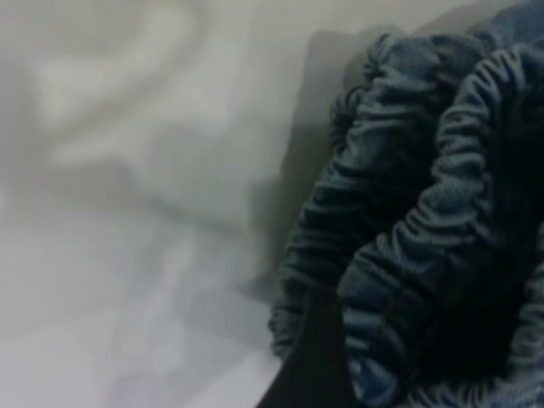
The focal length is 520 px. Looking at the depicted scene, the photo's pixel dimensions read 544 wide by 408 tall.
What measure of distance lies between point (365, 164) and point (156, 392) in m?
0.081

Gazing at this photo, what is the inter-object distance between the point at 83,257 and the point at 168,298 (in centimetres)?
2.4

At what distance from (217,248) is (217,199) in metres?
0.013

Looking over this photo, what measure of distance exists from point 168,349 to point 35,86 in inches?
2.80

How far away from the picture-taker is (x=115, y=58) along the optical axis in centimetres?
11.6

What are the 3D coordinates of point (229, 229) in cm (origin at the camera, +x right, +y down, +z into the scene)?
(-1.3, 0.5, 13.9)

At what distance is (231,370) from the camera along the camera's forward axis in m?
0.147

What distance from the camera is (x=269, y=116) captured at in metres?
0.139

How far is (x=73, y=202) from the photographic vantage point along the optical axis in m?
0.117

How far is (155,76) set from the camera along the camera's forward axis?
4.78 inches

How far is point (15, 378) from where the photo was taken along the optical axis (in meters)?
0.117

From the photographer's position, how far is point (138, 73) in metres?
0.119

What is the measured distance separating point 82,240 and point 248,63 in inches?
2.35

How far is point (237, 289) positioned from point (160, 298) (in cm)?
2.2

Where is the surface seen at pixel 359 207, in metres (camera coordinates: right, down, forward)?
(0.022, -0.001, 0.141)

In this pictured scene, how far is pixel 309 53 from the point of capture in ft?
0.466

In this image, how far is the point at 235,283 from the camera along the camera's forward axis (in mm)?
143

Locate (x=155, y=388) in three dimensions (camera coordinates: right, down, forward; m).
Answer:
(-0.032, 0.046, 0.136)
